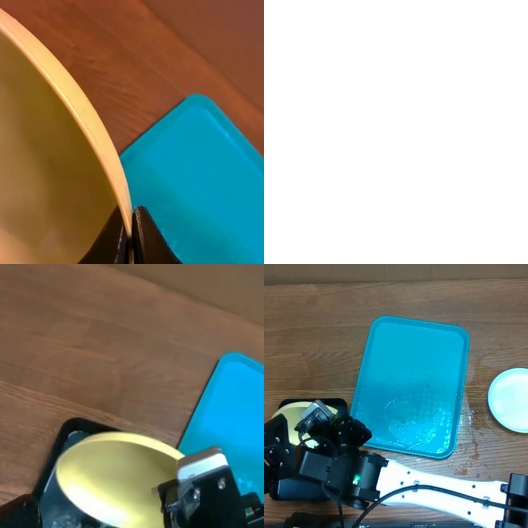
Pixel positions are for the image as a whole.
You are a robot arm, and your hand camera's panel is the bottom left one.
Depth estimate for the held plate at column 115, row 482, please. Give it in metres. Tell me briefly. The camera sees the held plate at column 115, row 482 at a depth of 0.399 metres.
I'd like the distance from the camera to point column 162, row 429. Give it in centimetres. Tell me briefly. The depth of point column 162, row 429 is 59.4 centimetres.
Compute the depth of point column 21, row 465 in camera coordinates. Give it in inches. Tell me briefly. Looking through the camera, point column 21, row 465 is about 21.1 inches away.
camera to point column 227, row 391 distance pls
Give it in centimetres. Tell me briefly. From the lens, point column 227, row 391 is about 65.2 centimetres away.
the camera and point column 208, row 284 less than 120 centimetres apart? Yes.
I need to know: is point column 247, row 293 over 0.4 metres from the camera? Yes.
